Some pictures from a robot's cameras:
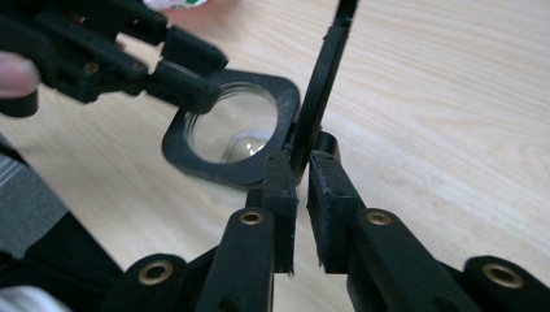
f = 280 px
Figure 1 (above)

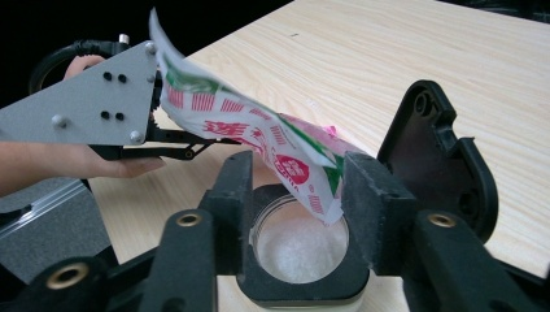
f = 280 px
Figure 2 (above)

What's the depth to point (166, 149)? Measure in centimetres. 22.4 cm
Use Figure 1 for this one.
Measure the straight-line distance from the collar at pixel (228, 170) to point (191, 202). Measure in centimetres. 10.5 cm
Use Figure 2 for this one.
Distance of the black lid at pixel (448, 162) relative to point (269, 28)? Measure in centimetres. 48.4 cm
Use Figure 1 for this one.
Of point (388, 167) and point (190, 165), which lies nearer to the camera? point (190, 165)
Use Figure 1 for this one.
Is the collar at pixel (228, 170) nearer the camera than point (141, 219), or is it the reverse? the collar at pixel (228, 170)
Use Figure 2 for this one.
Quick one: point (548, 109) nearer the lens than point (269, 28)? yes
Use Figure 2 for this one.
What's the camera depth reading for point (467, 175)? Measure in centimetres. 9.1 cm
